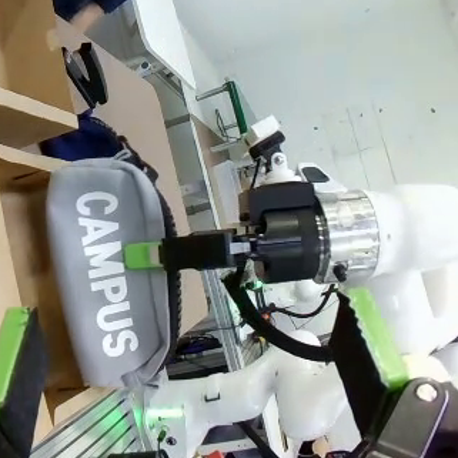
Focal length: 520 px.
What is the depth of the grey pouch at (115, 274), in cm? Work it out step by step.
True size ≈ 21.0 cm
Endpoints: (101, 159), (130, 385)
Size in the image = √((130 - 101)² + (385 - 159)²) = 228 px
Depth = focal length · true size / size in the image = 520 · 21.0 / 228 = 47.9 cm
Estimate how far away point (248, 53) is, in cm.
389.7
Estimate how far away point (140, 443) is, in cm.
97.0
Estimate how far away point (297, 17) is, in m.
3.584
